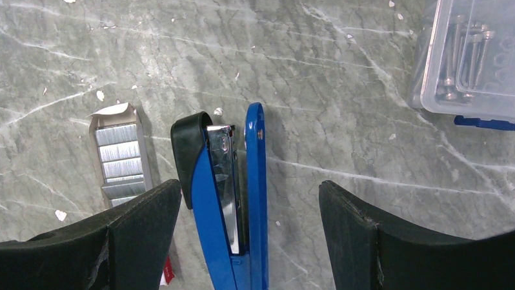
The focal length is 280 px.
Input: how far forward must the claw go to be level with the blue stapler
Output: 0.8 cm
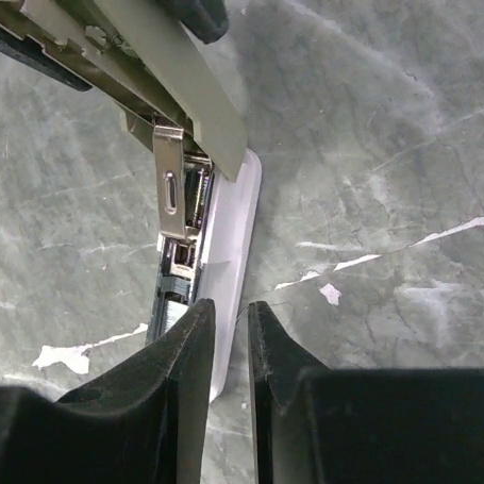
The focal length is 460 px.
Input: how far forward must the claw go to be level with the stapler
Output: 2.6 cm
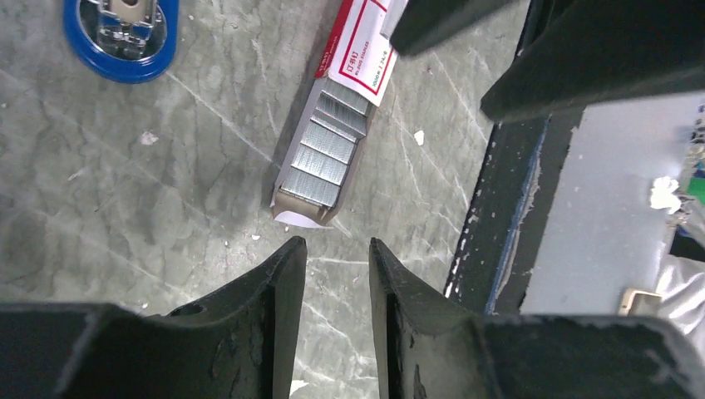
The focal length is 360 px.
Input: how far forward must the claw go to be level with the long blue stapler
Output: 4.7 cm
